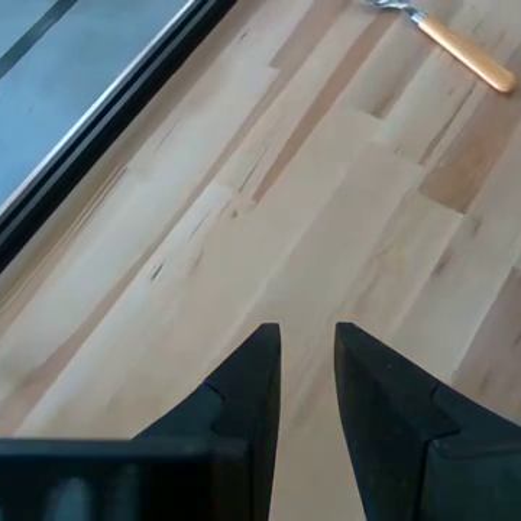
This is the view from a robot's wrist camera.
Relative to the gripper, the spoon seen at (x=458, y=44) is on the right.
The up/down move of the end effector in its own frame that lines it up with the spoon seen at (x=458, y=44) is 4 in up.
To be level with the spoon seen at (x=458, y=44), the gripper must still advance 13 in.
